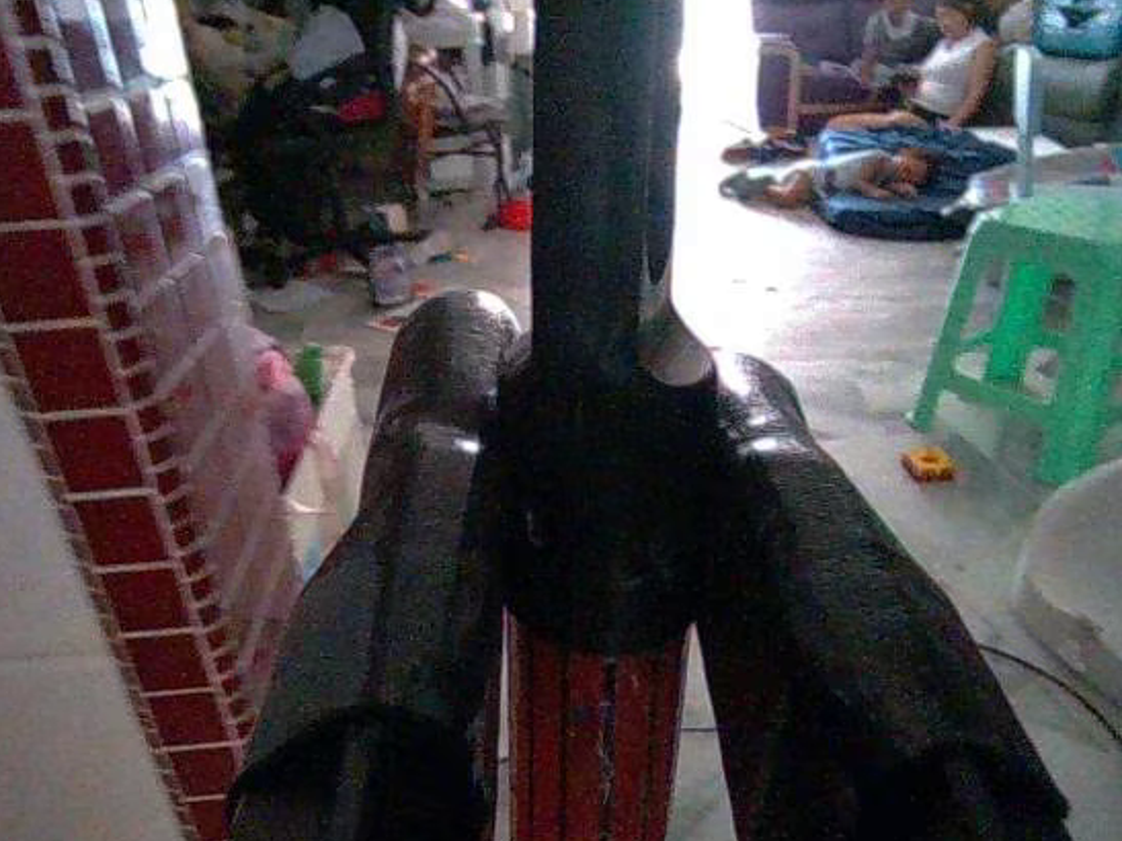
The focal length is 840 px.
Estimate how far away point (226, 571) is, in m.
0.519
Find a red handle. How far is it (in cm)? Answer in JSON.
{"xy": [595, 755], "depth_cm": 9.3}
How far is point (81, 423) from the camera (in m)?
0.432
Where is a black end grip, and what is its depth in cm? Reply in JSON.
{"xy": [595, 113], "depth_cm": 6.6}
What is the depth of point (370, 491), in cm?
7.3
